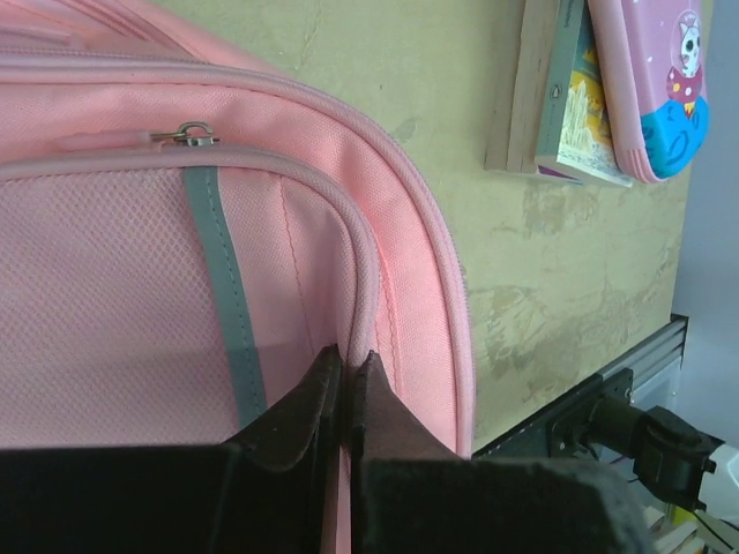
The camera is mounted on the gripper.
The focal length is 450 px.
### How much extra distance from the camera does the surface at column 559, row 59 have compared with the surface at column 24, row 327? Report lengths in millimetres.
Approx. 190mm.

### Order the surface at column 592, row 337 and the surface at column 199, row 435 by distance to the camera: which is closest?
The surface at column 199, row 435.

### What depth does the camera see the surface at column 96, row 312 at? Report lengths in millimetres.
Approx. 141mm.

